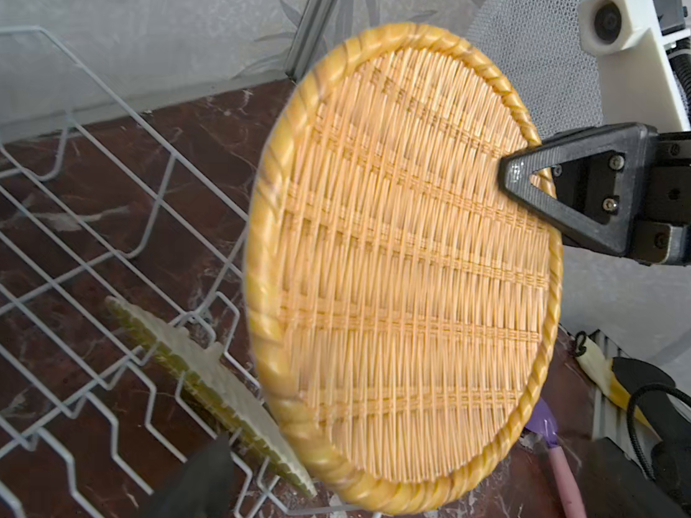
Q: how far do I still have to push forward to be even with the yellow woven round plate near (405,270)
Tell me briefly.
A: About 3.3 inches along the axis.
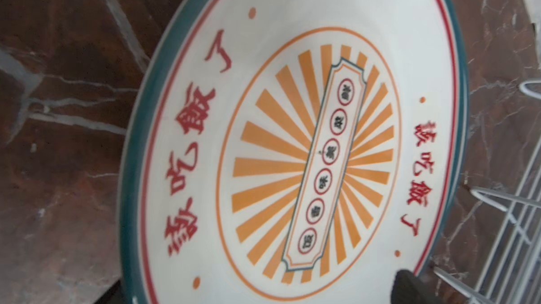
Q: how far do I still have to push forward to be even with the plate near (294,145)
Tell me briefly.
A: About 2.0 inches along the axis.
